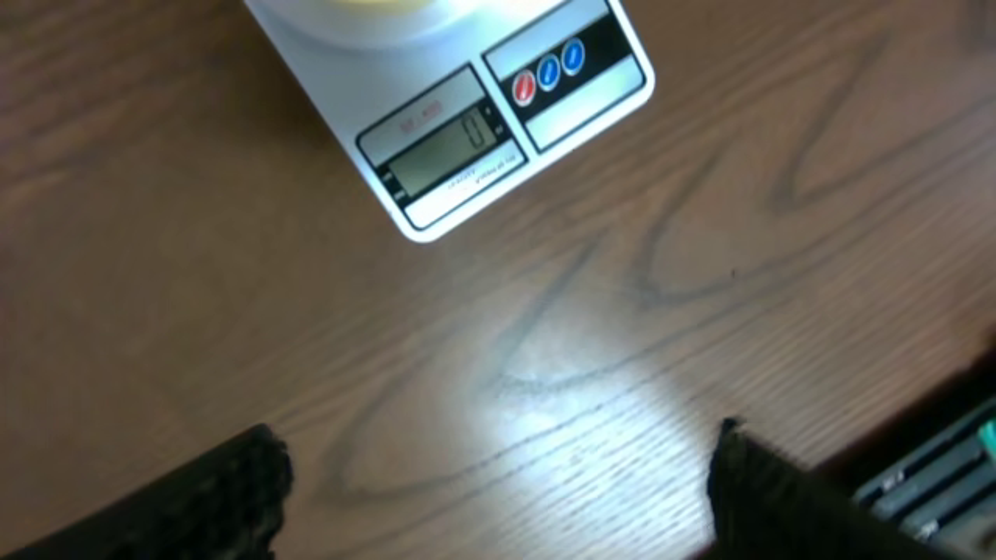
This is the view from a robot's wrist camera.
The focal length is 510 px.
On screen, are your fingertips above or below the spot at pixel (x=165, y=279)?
below
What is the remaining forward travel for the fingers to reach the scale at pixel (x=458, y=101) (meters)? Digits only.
0.186
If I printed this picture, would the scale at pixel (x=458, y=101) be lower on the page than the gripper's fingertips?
no
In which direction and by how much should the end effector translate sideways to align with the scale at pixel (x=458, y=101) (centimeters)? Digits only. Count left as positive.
+2.1
